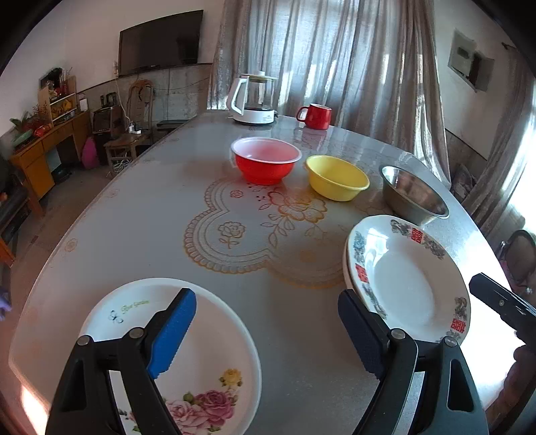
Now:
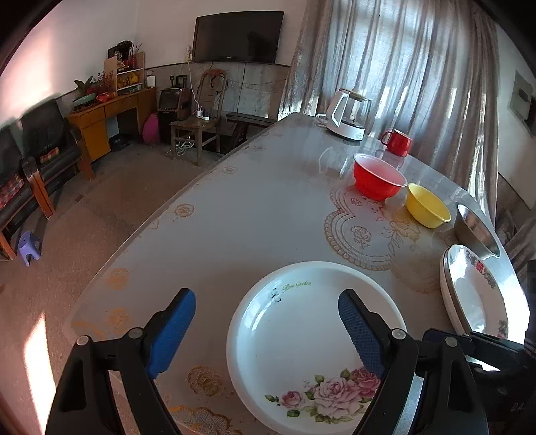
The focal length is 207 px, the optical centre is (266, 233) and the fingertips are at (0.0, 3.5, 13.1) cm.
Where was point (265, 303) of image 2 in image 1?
[107, 326]
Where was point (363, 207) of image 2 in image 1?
[244, 198]
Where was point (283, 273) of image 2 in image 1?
[115, 295]
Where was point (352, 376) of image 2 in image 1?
[198, 401]
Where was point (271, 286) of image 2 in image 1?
[107, 309]
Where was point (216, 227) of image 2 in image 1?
[90, 256]
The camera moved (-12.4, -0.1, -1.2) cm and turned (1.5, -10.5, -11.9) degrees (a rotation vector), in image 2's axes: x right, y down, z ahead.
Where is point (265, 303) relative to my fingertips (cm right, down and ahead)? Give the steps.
Same point in image 1: (107, 326)
Lens distortion: too large to triangulate
Depth ≈ 15.8 cm
Right of the camera ≈ -0.1 cm
Down from the camera ≈ 5.5 cm
From the fingertips = (right, down, depth) - fingertips = (-0.1, 5.5, 15.8) - (0.0, 3.5, 13.1) = (-0.1, 2.0, 2.7) cm
Between the fingers? no
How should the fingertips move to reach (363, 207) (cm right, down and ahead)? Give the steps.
Same point in image 1: (244, 198)
Lens distortion: too large to triangulate
Depth ≈ 30.6 cm
Right of the camera ≈ 15.8 cm
Down from the camera ≈ -4.2 cm
From the fingertips = (right, down, depth) - fingertips = (15.8, -4.2, 30.6) - (0.0, 3.5, 13.1) = (15.8, -7.7, 17.5) cm
Between the fingers? no
